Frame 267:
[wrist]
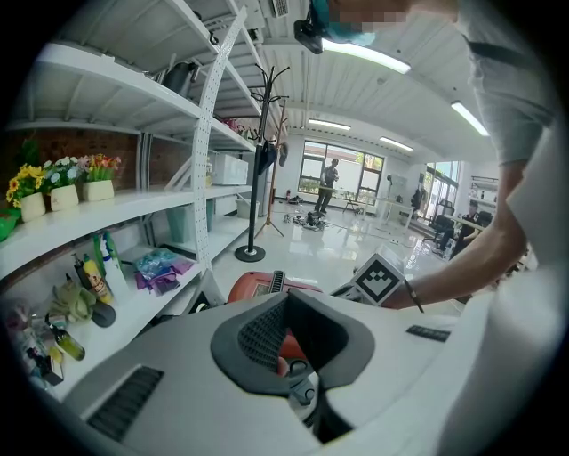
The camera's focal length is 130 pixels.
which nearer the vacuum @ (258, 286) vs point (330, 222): The vacuum @ (258, 286)
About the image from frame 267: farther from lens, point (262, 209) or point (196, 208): Point (262, 209)
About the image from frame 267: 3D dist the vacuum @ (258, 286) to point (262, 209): 7 ft
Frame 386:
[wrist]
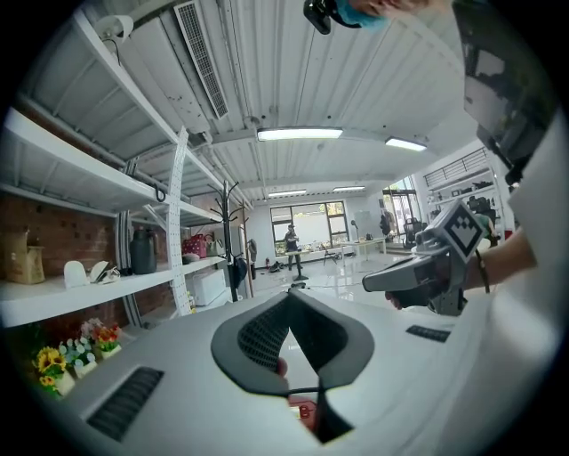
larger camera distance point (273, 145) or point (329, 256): Point (329, 256)
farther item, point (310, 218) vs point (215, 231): Point (310, 218)
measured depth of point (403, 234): 15 ft
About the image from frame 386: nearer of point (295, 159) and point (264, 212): Point (295, 159)
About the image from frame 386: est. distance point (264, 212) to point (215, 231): 9 ft
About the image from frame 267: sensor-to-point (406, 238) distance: 8 ft
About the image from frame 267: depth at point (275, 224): 7 ft
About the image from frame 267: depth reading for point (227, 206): 7 ft
